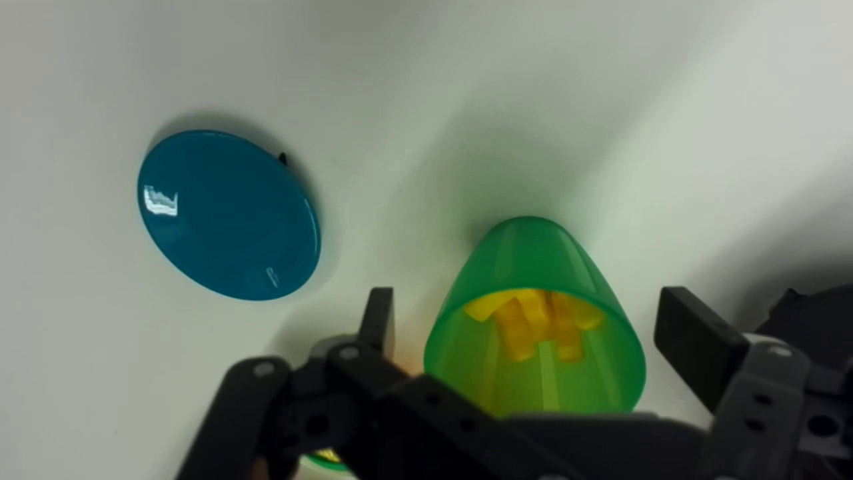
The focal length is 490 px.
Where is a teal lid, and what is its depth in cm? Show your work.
Location: (230, 215)
Opposite edges: (140, 167), (317, 263)
Span in the image = sqrt((317 - 140)^2 + (263 - 167)^2) = 201 px
Physical span: about 9.7 cm
Depth = focal length * physical span / span in the image = 490 * 9.7 / 201 = 23.6 cm
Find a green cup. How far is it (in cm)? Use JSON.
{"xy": [526, 253], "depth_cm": 18.5}
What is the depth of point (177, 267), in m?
0.268
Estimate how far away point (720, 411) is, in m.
0.088
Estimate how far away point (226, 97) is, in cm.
22.3
